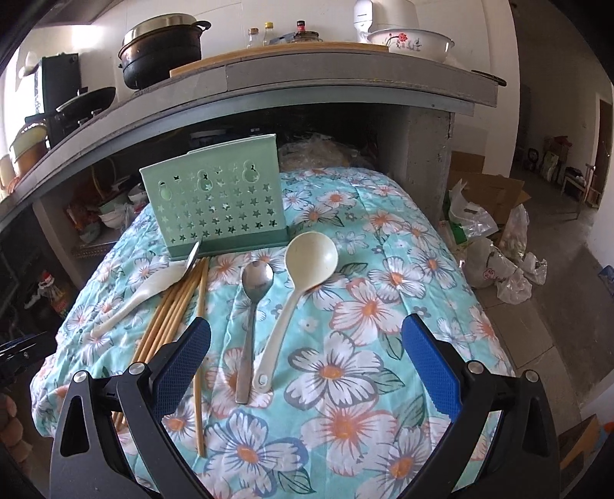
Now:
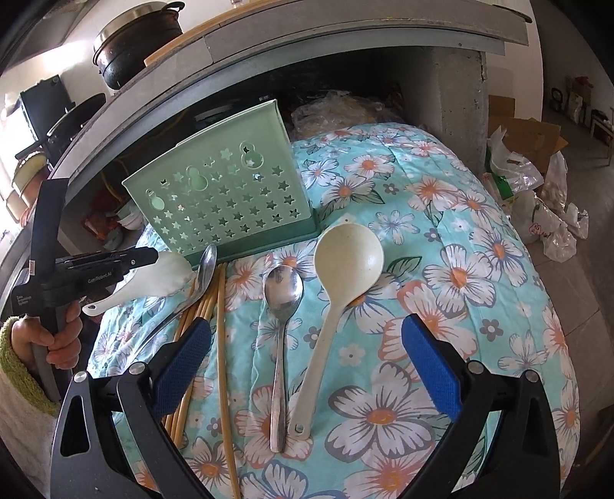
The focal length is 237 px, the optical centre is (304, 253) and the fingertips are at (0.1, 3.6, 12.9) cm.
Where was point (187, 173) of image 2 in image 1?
[198, 175]
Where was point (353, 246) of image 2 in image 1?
[316, 248]
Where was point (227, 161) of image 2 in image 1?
[232, 172]
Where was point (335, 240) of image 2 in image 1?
[303, 244]
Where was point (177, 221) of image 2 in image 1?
[178, 213]
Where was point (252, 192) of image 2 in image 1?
[244, 201]
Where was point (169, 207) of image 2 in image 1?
[174, 200]
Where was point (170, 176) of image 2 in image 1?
[183, 174]
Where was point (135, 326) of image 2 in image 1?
[116, 300]
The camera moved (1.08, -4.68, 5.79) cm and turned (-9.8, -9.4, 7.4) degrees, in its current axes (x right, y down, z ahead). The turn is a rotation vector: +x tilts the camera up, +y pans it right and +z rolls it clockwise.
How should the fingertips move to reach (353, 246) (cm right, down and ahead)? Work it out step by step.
Match in image 1: (316, 248)
Lens distortion: small
Corrected for the turn = (316, 248) rotated by (9.8, 9.4, -7.4) degrees = (353, 202)
Disparity in y = 202 - 246 = -44 px
Pixels from centre = 202 - 253 = -51 px
Depth = (focal length × move down - pixels from centre × move ahead) / disparity = (237 × (-4.68) - (-51) × 5.79) / (-44) = (-1109.16 - (-295.29)) / (-44) = -813.87 / (-44) = 18.5 cm
Right of the camera = (x - centre x) × depth / focal length = (353 - 304) × 18.5 / 237 = 3.8 cm
Down from the camera = (y - centre y) × depth / focal length = (246 - 253) × 18.5 / 237 = -0.5 cm
Offset = (right, down, depth) - fingertips = (3.8, -0.5, 18.5) - (0.1, 3.6, 12.9) = (3.7, -4.1, 5.6) cm
Would the fingertips close on that exact spot? no
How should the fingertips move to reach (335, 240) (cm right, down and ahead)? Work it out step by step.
Match in image 1: (303, 244)
Lens distortion: small
Corrected for the turn = (303, 244) rotated by (9.8, 9.4, -7.4) degrees = (339, 200)
Disparity in y = 200 - 240 = -40 px
Pixels from centre = 200 - 253 = -53 px
Depth = (focal length × move down - pixels from centre × move ahead) / disparity = (237 × (-4.68) - (-53) × 5.79) / (-40) = (-1109.16 - (-306.87)) / (-40) = -802.29 / (-40) = 20.1 cm
Right of the camera = (x - centre x) × depth / focal length = (335 - 304) × 20.1 / 237 = 2.6 cm
Down from the camera = (y - centre y) × depth / focal length = (240 - 253) × 20.1 / 237 = -1.1 cm
Offset = (right, down, depth) - fingertips = (2.6, -1.1, 20.1) - (0.1, 3.6, 12.9) = (2.5, -4.7, 7.2) cm
Would the fingertips close on that exact spot? no
